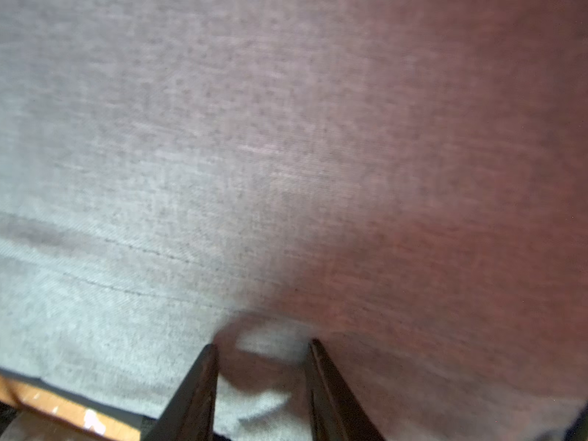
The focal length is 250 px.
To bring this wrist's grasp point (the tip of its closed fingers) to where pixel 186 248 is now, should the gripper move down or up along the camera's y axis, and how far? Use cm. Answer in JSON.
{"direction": "up", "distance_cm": 4.0}

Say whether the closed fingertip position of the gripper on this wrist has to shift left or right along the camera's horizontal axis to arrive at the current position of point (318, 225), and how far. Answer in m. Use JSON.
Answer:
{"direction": "right", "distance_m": 0.019}

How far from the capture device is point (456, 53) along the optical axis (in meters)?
0.07

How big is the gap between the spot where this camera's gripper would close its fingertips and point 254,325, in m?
0.01

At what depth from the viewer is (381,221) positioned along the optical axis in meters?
0.08

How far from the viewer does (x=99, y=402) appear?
10.5 cm

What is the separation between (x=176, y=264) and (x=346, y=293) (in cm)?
6.2

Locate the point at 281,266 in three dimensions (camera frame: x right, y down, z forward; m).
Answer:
(-0.005, 0.015, 0.088)

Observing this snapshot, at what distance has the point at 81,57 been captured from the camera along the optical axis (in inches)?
2.73

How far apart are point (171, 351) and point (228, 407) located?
0.03 m

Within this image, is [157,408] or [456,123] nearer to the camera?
[456,123]

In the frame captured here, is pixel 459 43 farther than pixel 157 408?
No

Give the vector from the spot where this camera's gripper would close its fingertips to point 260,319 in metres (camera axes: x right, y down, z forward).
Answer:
(-0.003, -0.013, 0.002)

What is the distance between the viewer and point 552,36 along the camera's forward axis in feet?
0.23

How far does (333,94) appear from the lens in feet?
0.24

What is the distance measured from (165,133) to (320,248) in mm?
62

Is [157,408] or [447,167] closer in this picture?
[447,167]

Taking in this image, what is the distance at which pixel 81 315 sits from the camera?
9.0 centimetres

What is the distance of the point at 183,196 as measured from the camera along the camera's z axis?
7.8cm

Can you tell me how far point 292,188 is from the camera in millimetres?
79

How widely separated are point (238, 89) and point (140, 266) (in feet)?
0.22

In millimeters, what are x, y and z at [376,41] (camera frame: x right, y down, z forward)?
(22, -46, 71)

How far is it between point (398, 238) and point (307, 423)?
0.263 ft

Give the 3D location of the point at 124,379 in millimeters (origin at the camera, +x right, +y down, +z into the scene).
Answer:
(-72, 63, 97)

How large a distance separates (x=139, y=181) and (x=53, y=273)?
0.05m
